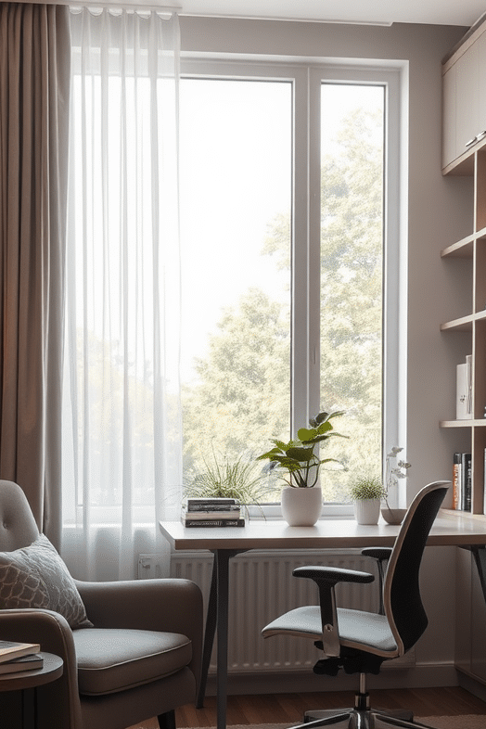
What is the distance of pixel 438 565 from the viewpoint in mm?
4328

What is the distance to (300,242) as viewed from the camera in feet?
14.9

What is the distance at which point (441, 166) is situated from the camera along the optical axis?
4581 millimetres

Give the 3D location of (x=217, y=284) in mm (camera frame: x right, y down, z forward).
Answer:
(-112, -341, 4477)

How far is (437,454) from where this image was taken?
4471mm

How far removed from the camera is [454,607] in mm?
4333

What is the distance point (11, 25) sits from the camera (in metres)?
4.19

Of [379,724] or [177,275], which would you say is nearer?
[379,724]

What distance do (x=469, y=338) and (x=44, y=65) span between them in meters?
2.10

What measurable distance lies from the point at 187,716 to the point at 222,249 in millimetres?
1990

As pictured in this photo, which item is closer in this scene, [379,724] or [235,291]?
[379,724]

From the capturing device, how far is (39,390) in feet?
13.1

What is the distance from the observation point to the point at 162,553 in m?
4.10

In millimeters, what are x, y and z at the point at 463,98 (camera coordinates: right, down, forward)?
(900, -1075, 4355)

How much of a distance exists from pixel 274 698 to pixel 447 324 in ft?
5.75

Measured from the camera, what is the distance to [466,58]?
4.34m

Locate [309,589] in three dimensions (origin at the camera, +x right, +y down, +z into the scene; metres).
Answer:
(0.28, 0.94, 4.16)

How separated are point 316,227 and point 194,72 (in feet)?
2.75

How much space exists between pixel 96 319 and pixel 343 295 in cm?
113

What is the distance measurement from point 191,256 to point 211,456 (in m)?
0.87

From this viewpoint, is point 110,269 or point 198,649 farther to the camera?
point 110,269
